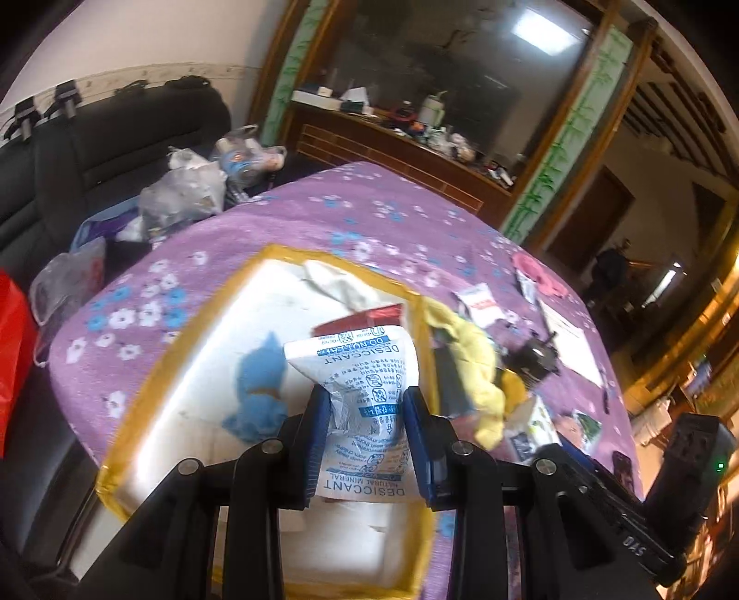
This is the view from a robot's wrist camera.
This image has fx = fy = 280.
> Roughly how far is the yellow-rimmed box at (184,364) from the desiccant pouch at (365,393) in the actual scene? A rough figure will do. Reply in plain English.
Roughly 15 cm in a straight line.
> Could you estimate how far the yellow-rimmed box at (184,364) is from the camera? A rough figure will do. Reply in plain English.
I'd say 18 cm.
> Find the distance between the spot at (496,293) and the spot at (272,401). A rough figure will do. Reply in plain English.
Estimated: 46 cm.
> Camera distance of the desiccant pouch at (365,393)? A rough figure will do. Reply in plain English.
Roughly 11 cm.
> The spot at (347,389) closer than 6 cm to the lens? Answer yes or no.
No.
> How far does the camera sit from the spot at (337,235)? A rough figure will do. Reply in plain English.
Looks like 38 cm.
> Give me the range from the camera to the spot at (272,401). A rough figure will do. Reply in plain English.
Estimated at 18 cm.
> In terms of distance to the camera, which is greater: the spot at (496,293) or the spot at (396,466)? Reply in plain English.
The farther one is the spot at (496,293).
